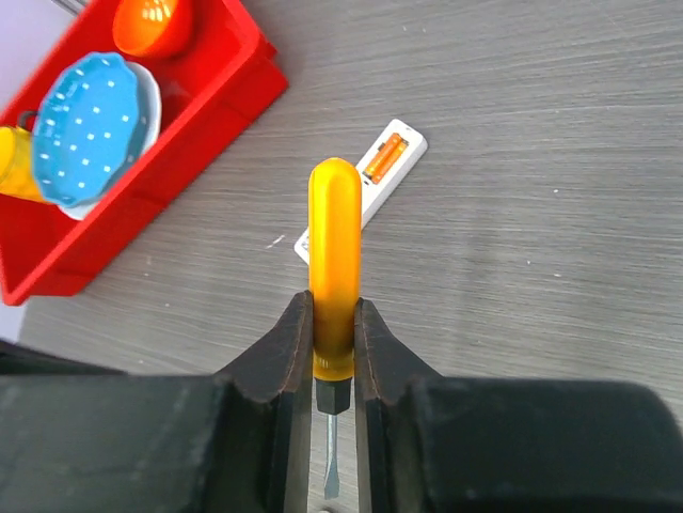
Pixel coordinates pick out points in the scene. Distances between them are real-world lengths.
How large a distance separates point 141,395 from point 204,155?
18.36 inches

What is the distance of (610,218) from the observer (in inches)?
11.58

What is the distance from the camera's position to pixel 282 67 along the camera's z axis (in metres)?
0.461

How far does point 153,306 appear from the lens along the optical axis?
484 mm

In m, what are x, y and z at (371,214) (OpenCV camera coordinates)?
(0.026, -0.037, 0.374)

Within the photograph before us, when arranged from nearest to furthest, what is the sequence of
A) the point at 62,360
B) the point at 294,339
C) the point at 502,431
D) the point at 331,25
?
the point at 502,431
the point at 294,339
the point at 62,360
the point at 331,25

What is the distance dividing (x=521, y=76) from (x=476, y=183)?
0.096 metres

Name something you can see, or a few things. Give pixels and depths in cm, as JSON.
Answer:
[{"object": "screwdriver", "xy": [333, 235], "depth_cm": 12.8}]

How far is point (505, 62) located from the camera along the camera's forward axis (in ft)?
1.147

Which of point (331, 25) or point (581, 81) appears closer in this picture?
point (581, 81)

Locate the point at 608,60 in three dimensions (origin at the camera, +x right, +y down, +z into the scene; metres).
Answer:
(0.202, -0.148, 0.314)

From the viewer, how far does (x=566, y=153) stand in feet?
1.035

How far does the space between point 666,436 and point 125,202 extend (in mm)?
498

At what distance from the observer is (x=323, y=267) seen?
0.131 m

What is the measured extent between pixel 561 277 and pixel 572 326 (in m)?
0.035

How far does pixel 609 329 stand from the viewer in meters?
0.282

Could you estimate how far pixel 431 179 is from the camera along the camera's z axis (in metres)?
0.360

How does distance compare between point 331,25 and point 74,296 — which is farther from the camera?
point 74,296
